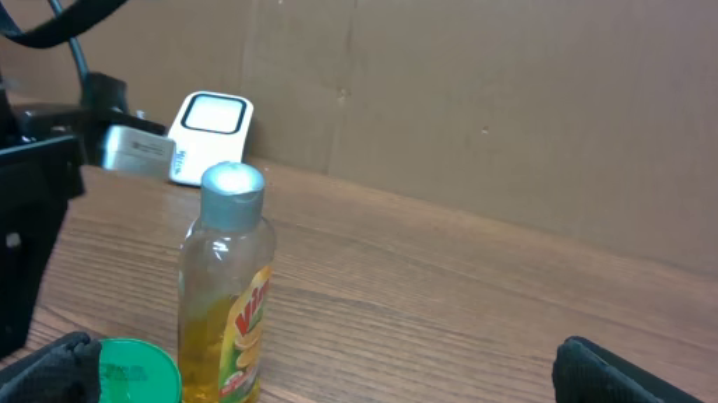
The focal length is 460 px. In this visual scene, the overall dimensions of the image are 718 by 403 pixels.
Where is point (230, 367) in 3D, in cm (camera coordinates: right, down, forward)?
(-7.0, 9.0, 24.4)

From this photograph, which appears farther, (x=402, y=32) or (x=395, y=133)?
(x=395, y=133)

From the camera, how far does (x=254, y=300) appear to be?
23.4cm

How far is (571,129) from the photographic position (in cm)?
56.4

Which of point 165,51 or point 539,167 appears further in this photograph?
point 165,51

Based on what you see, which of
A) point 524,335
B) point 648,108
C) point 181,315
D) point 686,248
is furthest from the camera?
point 686,248

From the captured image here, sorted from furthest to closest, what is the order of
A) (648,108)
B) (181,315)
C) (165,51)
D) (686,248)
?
(165,51) > (686,248) > (648,108) > (181,315)

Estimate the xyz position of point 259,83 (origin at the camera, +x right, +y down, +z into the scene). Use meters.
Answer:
(-0.140, -0.167, 0.630)

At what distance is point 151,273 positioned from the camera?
15.41 inches

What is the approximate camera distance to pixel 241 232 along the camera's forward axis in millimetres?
221

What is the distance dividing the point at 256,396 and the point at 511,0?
0.489 m

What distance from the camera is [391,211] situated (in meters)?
0.592

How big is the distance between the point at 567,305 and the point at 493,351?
0.134 metres

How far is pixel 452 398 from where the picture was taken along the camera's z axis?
33.5 centimetres

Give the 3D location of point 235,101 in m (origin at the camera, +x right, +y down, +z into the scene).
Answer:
(-0.164, -0.133, 0.595)

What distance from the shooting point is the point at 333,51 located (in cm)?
59.0

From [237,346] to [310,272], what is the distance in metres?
0.201

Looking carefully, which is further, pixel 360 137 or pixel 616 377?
pixel 360 137

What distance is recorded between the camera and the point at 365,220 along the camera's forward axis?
558 millimetres

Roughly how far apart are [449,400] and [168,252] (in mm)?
279

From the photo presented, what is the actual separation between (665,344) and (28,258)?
0.518 metres

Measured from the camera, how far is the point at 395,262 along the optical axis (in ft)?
1.592

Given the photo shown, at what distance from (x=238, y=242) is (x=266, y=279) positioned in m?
0.029
